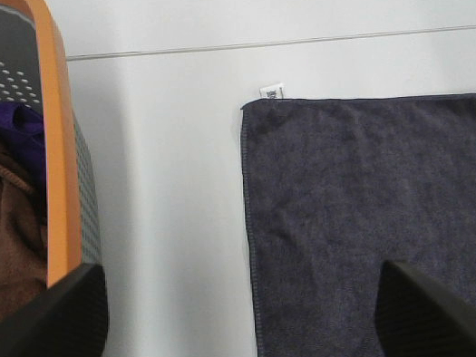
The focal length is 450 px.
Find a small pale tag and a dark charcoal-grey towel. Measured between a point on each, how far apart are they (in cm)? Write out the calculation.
Small pale tag: pixel (274, 91), depth: about 47.2 cm
Dark charcoal-grey towel: pixel (421, 180), depth: about 46.2 cm
Gap in the image plane: about 17.7 cm
Depth gap = 47.2 - 46.2 = 1.0 cm
Distance = sqrt(gap in the image plane^2 + depth gap^2) = sqrt(17.7^2 + 1.0^2) = 17.7 cm
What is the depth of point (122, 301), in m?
0.388
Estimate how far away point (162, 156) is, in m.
0.436
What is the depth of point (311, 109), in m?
0.471
